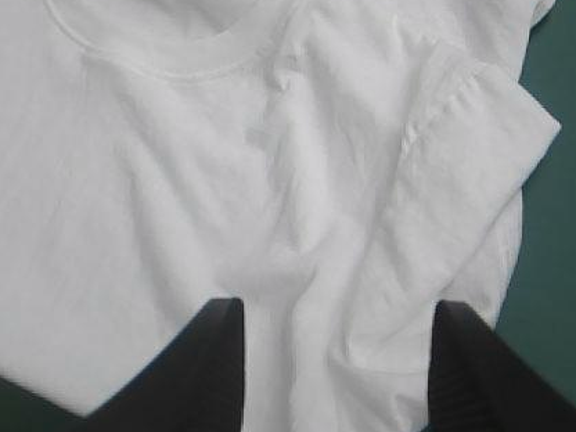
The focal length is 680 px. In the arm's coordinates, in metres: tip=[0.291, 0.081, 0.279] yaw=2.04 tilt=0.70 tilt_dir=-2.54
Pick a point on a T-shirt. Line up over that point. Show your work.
T-shirt: at (144, 128)
Spot straight below the gripper: (373, 379)
Gap right in the image ≈ -0.122 m
Gap up in the image ≈ 0.127 m
Image right, in the arm's axes = (cos(yaw), sin(yaw)) = (cos(2.04), sin(2.04)) = (-0.452, 0.892)
Image up, in the arm's axes = (-sin(yaw), cos(yaw)) = (-0.892, -0.452)
Move = gap right × image right + gap up × image up = -0.122 × (-0.452, 0.892) + 0.127 × (-0.892, -0.452) = (-0.058, -0.166) m
New position = tip + move = (0.291, 0.081) + (-0.058, -0.166) = (0.233, -0.085) m
Distance to move = √((-0.058)² + (-0.166)²) = 0.176 m
Already lined up (within 0.02 m)? 0.176 ≥ 0.02, so no
